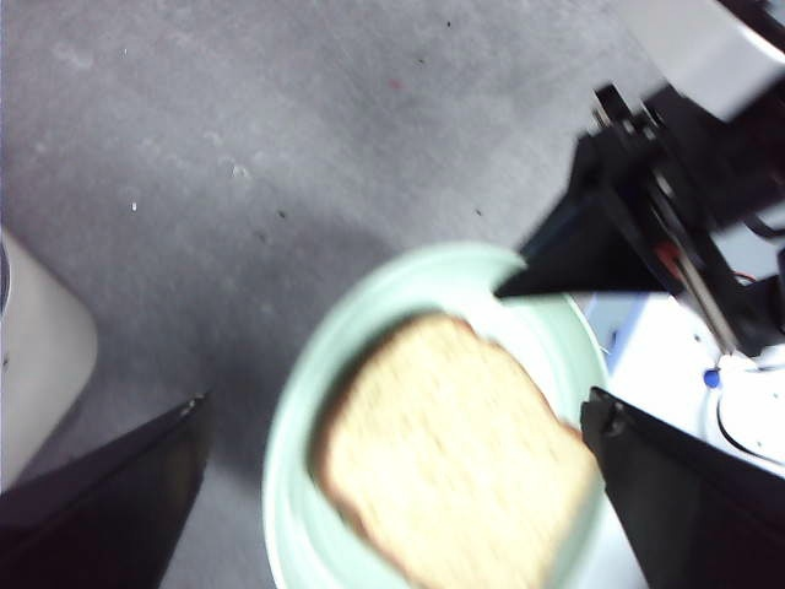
1. gripper to the plate at pixel [294, 454] move?? left right up down fwd back
Left: 4.0 cm, down: 5.9 cm, forward: 6.2 cm
2. Before grasping the bread at pixel [455, 465], what lateral and vertical alignment move is needed?
Right: 2.2 cm, down: 7.0 cm
3. What is the forward (approach-axis) distance from the jaw tips to the bread at pixel [455, 465]?
Roughly 7.0 cm
